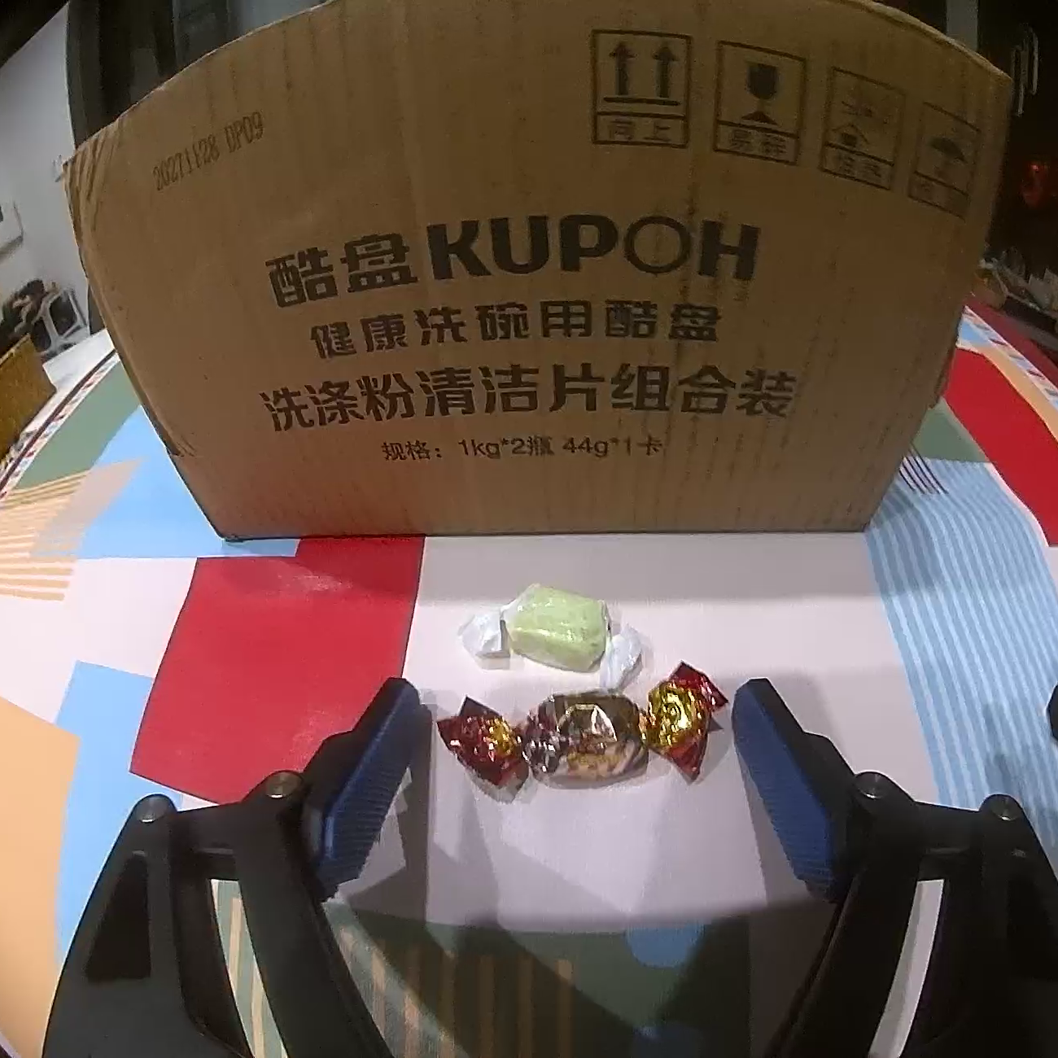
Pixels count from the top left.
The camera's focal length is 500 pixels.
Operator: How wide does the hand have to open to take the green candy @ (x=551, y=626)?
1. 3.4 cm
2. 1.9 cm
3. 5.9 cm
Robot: 2
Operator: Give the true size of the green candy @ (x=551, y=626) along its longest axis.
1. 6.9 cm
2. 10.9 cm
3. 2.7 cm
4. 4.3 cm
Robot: 3
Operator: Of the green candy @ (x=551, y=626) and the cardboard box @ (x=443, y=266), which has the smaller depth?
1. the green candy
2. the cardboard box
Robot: 2
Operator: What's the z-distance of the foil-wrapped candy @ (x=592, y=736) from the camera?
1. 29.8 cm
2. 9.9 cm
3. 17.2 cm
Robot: 2
